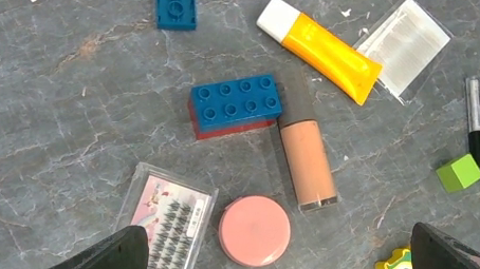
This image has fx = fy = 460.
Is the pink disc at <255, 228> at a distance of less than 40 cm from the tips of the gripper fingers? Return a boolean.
true
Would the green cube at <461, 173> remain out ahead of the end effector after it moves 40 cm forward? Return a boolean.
false
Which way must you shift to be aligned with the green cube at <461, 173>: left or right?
right
